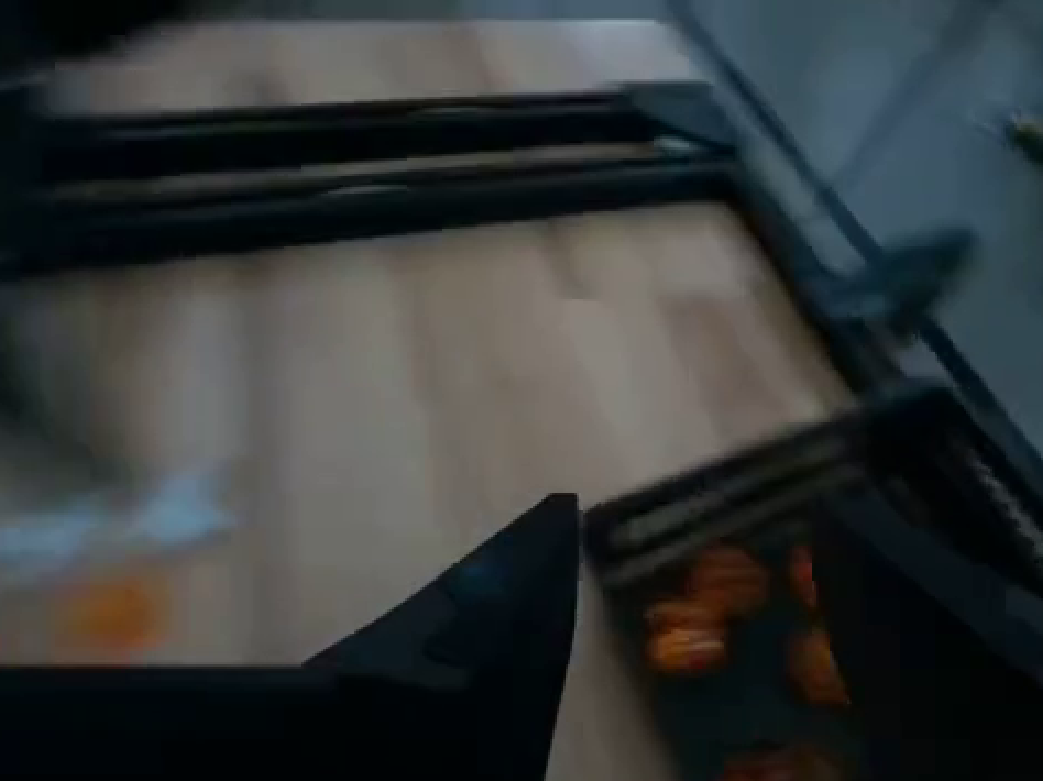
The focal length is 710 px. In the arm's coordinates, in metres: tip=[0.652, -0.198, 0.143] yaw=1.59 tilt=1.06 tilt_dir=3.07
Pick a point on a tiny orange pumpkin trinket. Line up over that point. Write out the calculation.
Tiny orange pumpkin trinket: at (729, 579)
Going straight down, the gripper lands at: (584, 743)
Error right in the picture ≈ 0.045 m
Error up in the picture ≈ 0.051 m
Picture right, in the arm's axes = (cos(yaw), sin(yaw)) = (cos(1.59), sin(1.59)) = (-0.019, 1.000)
Picture up, in the arm's axes = (-sin(yaw), cos(yaw)) = (-1.000, -0.019)
Move = error right × picture right + error up × picture up = 0.045 × (-0.019, 1.000) + 0.051 × (-1.000, -0.019) = (-0.052, 0.044) m
New position = tip + move = (0.652, -0.198) + (-0.052, 0.044) = (0.600, -0.154) m
Distance to move = √((-0.052)² + 0.044²) = 0.068 m
Lined up before moving (within 0.02 m)? 0.068 ≥ 0.02, so no
